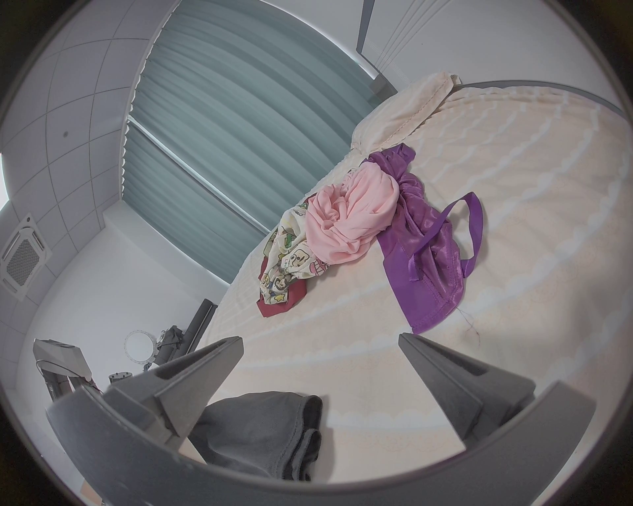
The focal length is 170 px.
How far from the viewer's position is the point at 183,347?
5.940 feet

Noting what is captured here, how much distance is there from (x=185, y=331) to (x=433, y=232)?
121.49 inches

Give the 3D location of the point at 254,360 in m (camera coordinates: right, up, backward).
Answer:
(-0.141, -0.246, -0.339)

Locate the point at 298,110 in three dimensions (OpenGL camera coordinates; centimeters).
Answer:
(-14.0, 116.3, -113.1)

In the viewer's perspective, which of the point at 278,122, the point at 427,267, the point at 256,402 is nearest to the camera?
the point at 427,267

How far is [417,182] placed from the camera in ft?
0.835

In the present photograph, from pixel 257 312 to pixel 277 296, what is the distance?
0.652 ft

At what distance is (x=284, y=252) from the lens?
0.353m

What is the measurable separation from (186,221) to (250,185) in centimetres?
122.7

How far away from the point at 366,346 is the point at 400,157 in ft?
1.236

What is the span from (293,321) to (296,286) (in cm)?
7.1

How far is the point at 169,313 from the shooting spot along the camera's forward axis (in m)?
2.016

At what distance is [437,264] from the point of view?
15.1 cm

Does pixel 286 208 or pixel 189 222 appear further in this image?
pixel 189 222

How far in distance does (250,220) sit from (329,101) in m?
1.451

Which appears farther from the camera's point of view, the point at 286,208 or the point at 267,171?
the point at 286,208

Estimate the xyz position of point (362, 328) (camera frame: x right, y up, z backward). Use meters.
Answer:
(0.056, -0.090, -0.192)

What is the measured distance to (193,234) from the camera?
216.3 centimetres

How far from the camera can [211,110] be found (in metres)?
1.121

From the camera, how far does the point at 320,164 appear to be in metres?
1.418

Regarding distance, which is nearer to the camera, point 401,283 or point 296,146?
point 401,283

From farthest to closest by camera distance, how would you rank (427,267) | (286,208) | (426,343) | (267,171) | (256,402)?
(286,208), (267,171), (256,402), (427,267), (426,343)

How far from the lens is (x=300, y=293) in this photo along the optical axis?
1.147 ft
